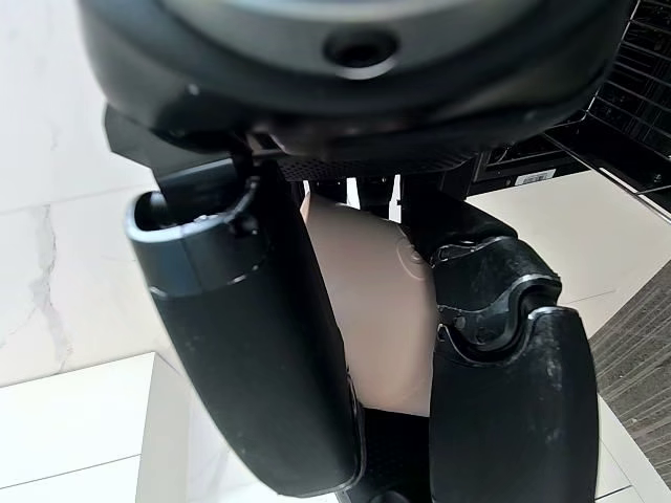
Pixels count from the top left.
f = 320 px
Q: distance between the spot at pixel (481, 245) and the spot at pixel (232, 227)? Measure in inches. 2.0 inches.
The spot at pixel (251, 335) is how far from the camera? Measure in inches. 2.5 inches.
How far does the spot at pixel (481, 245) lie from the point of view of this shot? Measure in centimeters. 6.7 centimeters.
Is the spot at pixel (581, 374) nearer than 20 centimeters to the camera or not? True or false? True.
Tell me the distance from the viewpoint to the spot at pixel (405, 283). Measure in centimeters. 7.8 centimeters.
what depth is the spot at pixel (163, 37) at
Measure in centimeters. 4.2 centimeters.
